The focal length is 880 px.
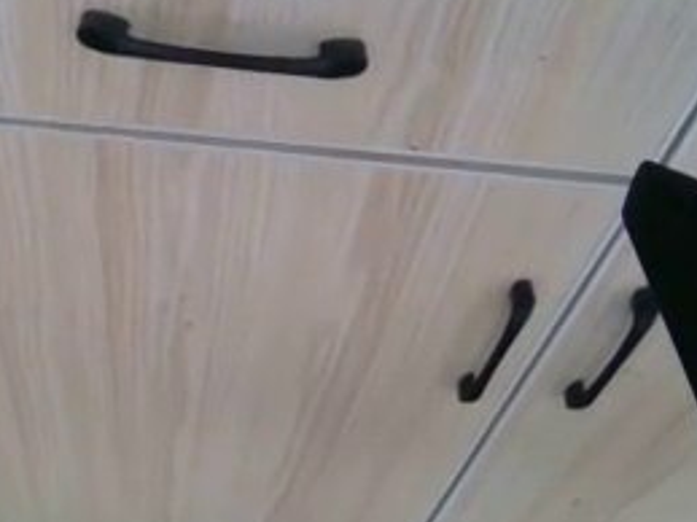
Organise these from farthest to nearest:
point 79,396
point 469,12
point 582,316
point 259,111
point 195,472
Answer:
point 195,472
point 79,396
point 582,316
point 259,111
point 469,12

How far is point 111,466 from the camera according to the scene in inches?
27.30

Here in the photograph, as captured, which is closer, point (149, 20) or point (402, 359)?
point (149, 20)

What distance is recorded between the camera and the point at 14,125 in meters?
0.402

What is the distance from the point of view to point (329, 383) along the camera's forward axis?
1.947 ft

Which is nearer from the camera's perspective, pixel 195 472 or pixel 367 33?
pixel 367 33

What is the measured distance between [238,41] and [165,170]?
3.40 inches

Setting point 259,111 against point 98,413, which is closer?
point 259,111

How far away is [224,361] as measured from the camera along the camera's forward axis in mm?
572

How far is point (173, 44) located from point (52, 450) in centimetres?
41.3

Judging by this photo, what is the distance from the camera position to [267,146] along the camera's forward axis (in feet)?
1.372

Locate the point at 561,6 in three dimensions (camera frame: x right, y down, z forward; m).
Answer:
(0.082, -0.100, 0.360)

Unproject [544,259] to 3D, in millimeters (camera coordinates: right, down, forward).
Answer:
(102, -1, 492)

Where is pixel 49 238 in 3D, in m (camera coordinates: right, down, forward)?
(-0.163, -0.012, 0.470)

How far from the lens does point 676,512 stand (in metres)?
0.758

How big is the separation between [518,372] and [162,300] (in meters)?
0.229

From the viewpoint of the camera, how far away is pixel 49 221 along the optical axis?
45.9cm

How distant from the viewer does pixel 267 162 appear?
427 millimetres

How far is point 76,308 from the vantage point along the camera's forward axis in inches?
20.55

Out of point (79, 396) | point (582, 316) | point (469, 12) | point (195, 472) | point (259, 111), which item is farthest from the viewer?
point (195, 472)

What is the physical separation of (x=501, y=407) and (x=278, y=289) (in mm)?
197

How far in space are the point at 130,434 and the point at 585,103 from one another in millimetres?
413

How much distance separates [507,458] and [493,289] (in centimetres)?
21.6
